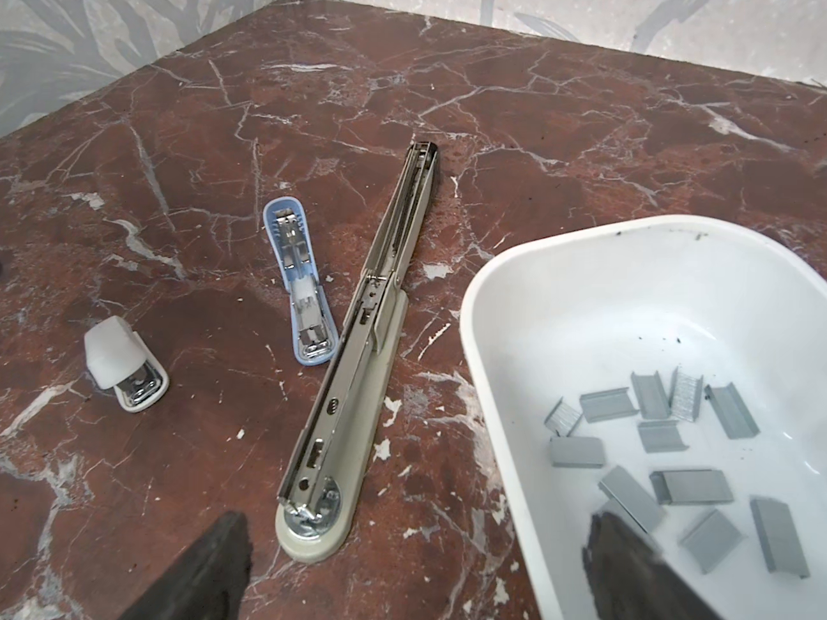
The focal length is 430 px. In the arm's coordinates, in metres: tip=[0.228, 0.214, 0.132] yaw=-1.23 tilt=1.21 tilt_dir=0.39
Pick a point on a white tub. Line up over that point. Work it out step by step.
White tub: at (478, 310)
Spot straight below the gripper: (443, 618)
Offset right in the image ≈ 0.027 m
Offset up in the image ≈ 0.106 m
Image right, in the arm's axes = (cos(yaw), sin(yaw)) = (cos(-1.23), sin(-1.23)) = (0.334, -0.942)
Image up, in the arm's axes = (-sin(yaw), cos(yaw)) = (0.942, 0.334)
Move = offset right × image right + offset up × image up = 0.027 × (0.334, -0.942) + 0.106 × (0.942, 0.334) = (0.109, 0.010) m
New position = tip + move = (0.228, 0.214) + (0.109, 0.010) = (0.337, 0.224) m
Distance to move = √(0.109² + 0.010²) = 0.109 m
Lined up to begin with (within 0.02 m)? 0.109 ≥ 0.02, so no
